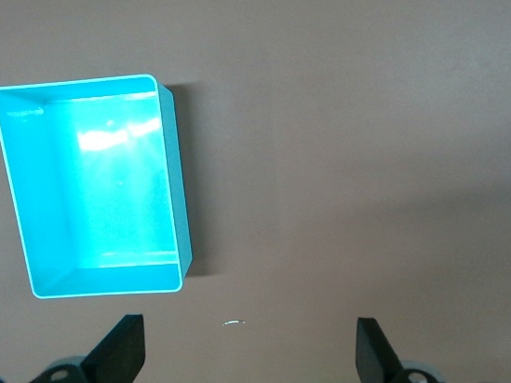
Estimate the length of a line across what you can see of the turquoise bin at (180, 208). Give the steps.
True size ≈ 25.5 cm
Edges: (12, 198), (182, 178)
Size in pixels = sqrt((182 - 12)^2 + (198 - 178)^2) = 171 px
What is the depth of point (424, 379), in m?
0.103
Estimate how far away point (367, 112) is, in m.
0.594
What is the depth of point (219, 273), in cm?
65.3
